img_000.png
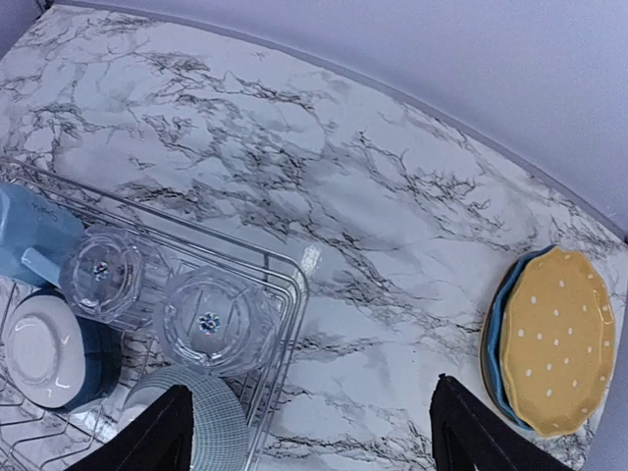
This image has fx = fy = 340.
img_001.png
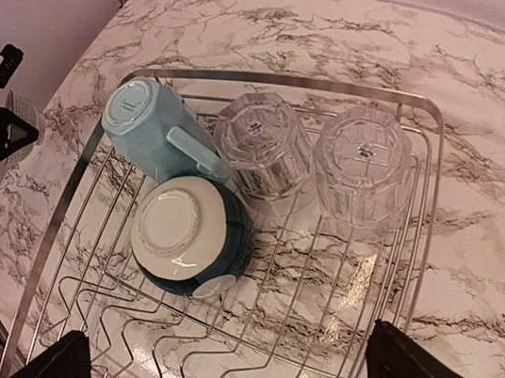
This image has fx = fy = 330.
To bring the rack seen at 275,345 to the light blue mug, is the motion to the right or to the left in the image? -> left
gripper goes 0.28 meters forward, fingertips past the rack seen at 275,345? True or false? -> true
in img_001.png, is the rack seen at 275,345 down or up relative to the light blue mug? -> down
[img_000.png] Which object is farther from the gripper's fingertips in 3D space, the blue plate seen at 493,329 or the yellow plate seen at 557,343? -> the yellow plate
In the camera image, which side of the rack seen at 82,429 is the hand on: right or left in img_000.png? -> right
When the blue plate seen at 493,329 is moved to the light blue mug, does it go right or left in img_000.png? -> left
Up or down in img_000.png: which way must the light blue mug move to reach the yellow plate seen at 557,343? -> down
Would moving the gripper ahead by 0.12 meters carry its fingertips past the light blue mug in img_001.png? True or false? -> false
